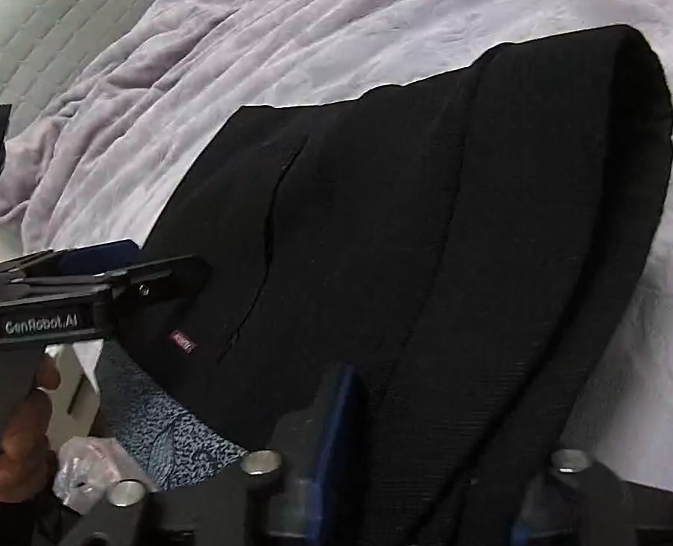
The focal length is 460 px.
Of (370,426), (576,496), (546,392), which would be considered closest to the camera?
(576,496)

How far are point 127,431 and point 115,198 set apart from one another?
446 mm

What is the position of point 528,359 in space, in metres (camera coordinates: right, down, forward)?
(0.042, 0.020, 0.094)

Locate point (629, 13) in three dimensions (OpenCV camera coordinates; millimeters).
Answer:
(159, -149, 188)

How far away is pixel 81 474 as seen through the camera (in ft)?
2.63

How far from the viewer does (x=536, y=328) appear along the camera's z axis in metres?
0.10

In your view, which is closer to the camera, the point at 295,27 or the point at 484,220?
the point at 484,220

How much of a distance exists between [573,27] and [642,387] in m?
0.21

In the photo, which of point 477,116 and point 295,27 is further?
point 295,27

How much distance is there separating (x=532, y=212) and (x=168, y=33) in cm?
84.4

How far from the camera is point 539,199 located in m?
0.10

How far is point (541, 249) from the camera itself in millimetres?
100

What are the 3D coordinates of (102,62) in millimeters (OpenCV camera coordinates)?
(-529, -443, 830)

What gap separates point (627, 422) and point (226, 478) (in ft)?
0.38

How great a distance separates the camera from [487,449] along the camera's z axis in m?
0.09

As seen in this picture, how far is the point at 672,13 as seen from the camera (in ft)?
0.56

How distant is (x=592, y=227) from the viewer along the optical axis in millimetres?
94

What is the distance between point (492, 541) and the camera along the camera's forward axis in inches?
3.20

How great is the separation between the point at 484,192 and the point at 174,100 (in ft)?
1.87

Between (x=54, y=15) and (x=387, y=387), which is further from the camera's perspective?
(x=54, y=15)

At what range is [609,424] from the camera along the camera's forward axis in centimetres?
11.9

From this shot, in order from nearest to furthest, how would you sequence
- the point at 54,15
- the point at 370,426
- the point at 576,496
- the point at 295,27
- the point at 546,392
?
the point at 576,496 → the point at 546,392 → the point at 370,426 → the point at 295,27 → the point at 54,15

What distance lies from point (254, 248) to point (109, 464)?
860 mm
